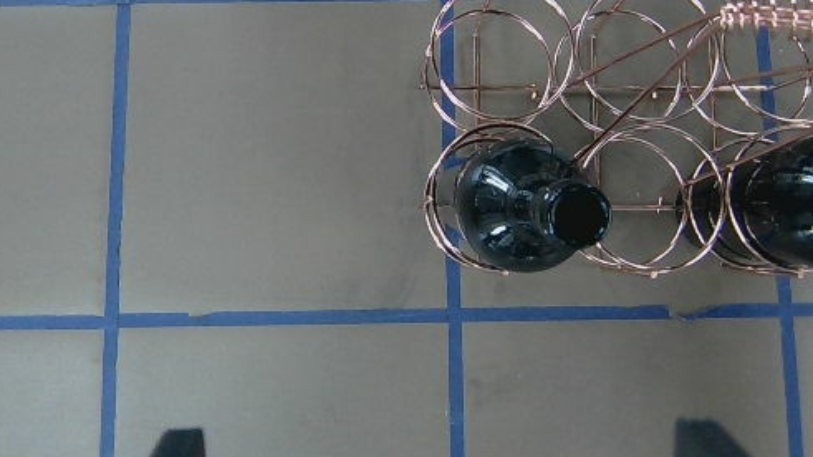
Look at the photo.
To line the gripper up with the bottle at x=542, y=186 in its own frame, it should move 2 inches to the right and 1 inch up.
